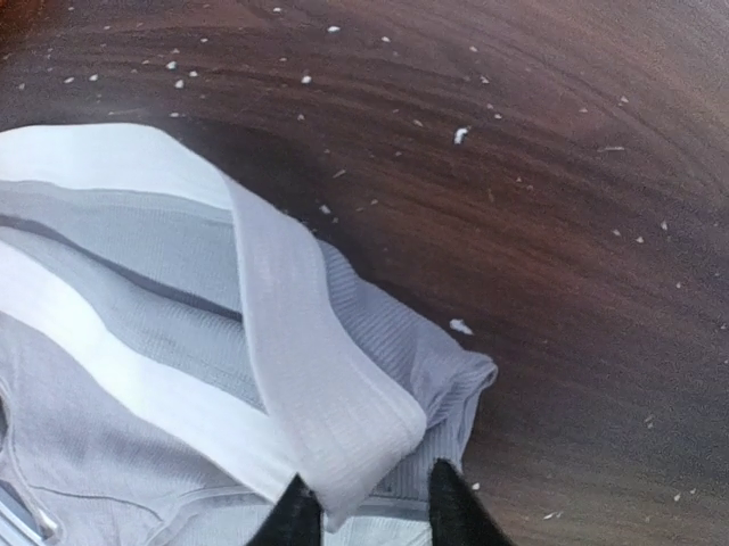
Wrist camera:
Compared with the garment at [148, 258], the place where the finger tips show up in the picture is lower.
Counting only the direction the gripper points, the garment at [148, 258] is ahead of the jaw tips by 5.8 cm.
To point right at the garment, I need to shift 8.5 cm left and 4.0 cm up.
